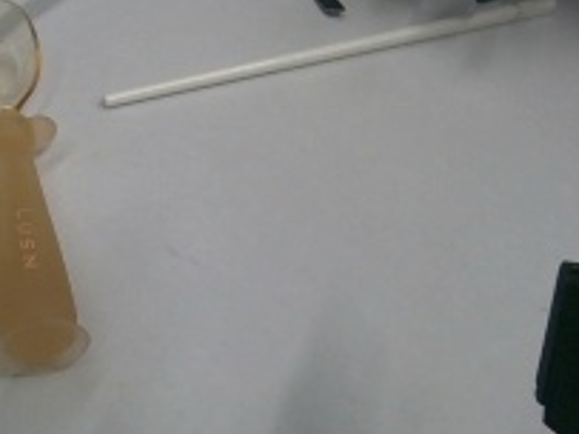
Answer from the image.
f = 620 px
Operator: Does the spot at (414, 204) fall at a range of less than 30 centimeters from the camera?
Robot: yes
Operator: In the actual world, the spot at (263, 12) is how far from the spot at (112, 61)?
Robot: approx. 7.9 centimeters
Operator: In terms of depth, which comes first from the camera: the spot at (112, 61) or the spot at (263, 12)?
Robot: the spot at (112, 61)
Operator: Pick the nearer of the spot at (574, 164) and the spot at (517, 258).
Robot: the spot at (517, 258)
